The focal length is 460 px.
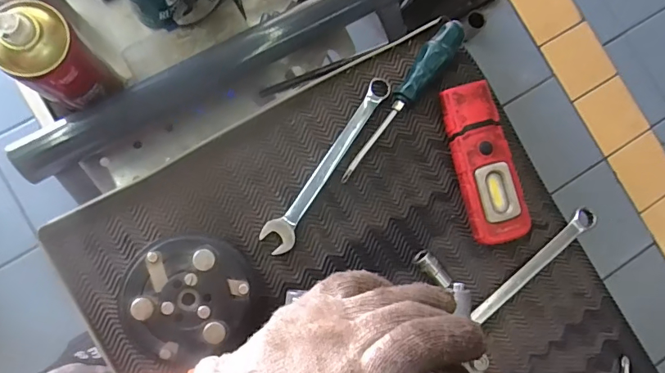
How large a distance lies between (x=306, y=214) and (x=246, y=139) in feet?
0.31

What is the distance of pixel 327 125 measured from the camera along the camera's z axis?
461 millimetres

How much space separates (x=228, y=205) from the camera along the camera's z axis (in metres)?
0.44

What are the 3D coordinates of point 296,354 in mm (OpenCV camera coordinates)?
(-19, 87, 240)

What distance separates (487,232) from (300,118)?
0.21 metres

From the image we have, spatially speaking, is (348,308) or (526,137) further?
(526,137)

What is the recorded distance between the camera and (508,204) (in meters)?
0.45

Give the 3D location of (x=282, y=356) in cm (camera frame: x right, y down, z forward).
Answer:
(-2.6, 8.9, 24.2)

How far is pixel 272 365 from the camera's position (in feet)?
0.79

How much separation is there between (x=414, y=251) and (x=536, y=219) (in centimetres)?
13.7

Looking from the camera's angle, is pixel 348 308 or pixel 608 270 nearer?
pixel 348 308

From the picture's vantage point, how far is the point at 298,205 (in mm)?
448

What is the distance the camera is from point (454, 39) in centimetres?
45.1

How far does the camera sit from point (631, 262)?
1.38 meters

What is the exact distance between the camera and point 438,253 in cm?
46.9

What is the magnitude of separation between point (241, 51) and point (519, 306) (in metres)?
0.39

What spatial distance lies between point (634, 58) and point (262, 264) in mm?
1483

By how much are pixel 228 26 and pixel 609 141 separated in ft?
4.29

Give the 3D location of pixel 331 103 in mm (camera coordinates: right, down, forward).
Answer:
(-1, -84, 465)

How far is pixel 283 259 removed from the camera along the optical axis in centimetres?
44.3

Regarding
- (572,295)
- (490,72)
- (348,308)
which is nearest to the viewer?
(348,308)

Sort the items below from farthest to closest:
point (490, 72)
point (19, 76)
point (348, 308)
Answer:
point (490, 72) > point (19, 76) > point (348, 308)

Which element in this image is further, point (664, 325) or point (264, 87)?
point (664, 325)
